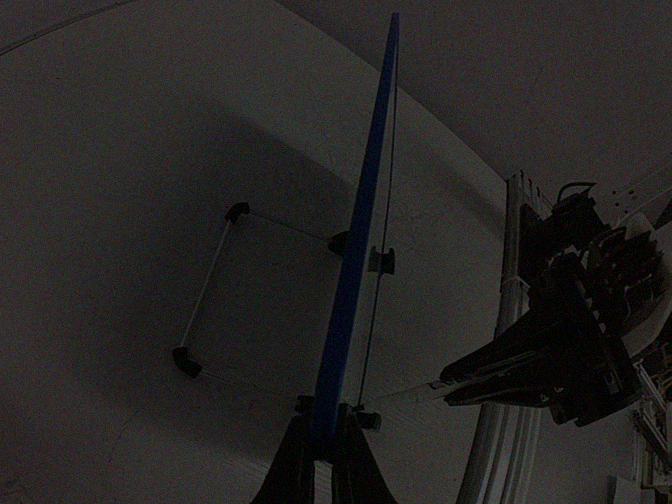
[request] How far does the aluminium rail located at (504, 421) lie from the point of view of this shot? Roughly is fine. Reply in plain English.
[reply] It's about 34 centimeters away.
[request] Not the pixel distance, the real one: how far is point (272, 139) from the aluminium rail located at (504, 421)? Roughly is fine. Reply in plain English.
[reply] That's roughly 42 centimeters.
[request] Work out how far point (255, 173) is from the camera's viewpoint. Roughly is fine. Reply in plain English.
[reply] Estimated at 36 centimeters.
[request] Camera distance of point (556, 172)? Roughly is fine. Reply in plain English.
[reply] It's 62 centimeters away.
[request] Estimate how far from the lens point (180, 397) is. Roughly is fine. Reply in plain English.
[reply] 23 centimeters from the camera.
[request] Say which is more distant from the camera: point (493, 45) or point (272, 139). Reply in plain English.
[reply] point (493, 45)
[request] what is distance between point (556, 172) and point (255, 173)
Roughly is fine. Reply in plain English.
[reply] Roughly 61 centimeters in a straight line.
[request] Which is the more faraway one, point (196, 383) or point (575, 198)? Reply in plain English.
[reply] Point (575, 198).
